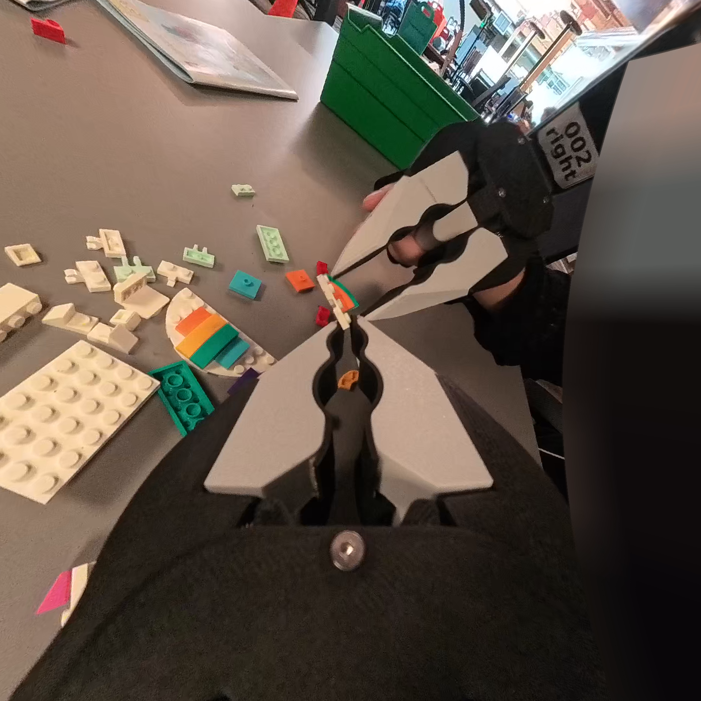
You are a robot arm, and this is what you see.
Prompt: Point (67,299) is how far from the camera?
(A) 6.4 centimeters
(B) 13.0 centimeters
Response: B

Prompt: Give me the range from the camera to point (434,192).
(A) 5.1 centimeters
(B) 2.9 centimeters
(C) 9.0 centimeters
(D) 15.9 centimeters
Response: D

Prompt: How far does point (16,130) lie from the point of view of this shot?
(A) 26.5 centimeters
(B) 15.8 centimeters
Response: B

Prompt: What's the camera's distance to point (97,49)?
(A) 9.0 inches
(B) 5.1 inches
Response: A

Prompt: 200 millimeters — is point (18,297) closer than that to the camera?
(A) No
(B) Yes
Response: B

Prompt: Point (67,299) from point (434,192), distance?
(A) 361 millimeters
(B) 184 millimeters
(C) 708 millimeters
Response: B

